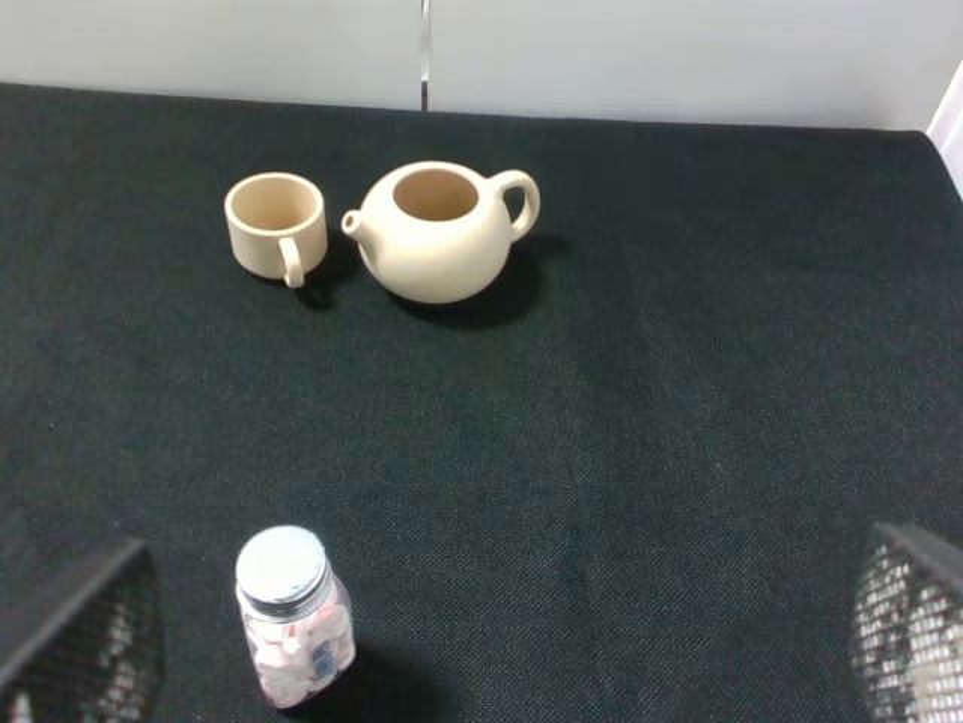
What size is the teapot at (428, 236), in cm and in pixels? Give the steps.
True span ≈ 8.5 cm
Opposite edges: (381, 284), (488, 177)
Span in pixels = √((488 - 381)² + (284 - 177)²) = 151 px
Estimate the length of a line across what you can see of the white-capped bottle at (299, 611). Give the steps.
True span ≈ 4.1 cm
Opposite edges: (244, 626), (347, 600)
Span in pixels = √((347 - 244)² + (626 - 600)²) = 106 px
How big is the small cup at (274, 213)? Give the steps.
True span ≈ 6.5 cm
Opposite edges: (270, 172), (282, 277)
Span in pixels = √((282 - 270)² + (277 - 172)²) = 106 px
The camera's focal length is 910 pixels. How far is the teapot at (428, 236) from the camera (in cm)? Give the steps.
Distance from the camera = focal length × true span / span in pixels = 910 × 8.5 / 151 = 51.2 cm
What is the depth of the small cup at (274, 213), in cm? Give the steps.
Distance from the camera = focal length × true span / span in pixels = 910 × 6.5 / 106 = 55.8 cm
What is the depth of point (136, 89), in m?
0.662
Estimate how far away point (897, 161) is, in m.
0.662
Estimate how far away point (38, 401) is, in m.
0.463
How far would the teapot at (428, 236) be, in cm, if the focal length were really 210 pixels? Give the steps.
Distance from the camera = focal length × true span / span in pixels = 210 × 8.5 / 151 = 11.8 cm
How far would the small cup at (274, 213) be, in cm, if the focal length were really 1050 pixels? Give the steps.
Distance from the camera = focal length × true span / span in pixels = 1050 × 6.5 / 106 = 64.4 cm
